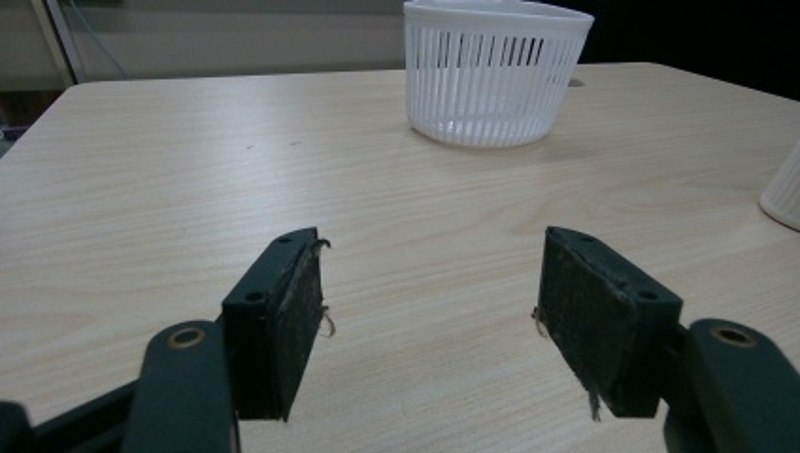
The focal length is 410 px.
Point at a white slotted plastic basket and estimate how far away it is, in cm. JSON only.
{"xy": [493, 50], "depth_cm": 27.3}
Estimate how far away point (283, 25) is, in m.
1.46
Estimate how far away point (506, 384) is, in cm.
15.0
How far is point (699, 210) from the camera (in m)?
0.27
